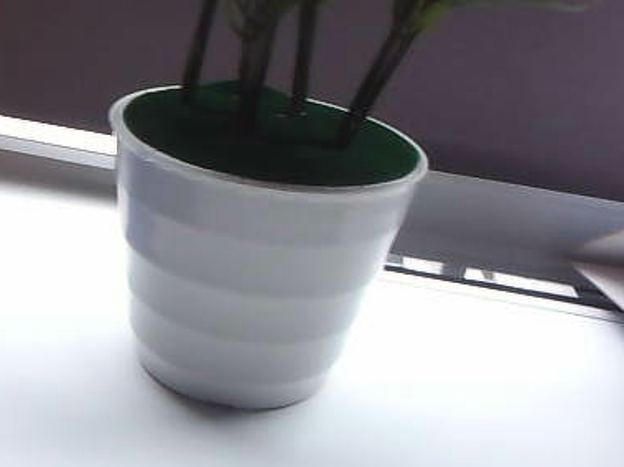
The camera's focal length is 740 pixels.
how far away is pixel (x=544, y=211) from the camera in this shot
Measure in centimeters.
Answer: 63.1 centimeters
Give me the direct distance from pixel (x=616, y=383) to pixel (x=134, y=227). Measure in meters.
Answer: 0.311 meters
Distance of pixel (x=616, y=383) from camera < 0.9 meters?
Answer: yes
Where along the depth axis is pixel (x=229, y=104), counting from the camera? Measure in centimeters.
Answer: 40.4 centimeters
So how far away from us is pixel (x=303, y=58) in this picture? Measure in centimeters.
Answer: 38.9 centimeters
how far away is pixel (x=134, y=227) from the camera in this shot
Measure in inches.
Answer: 13.7 inches
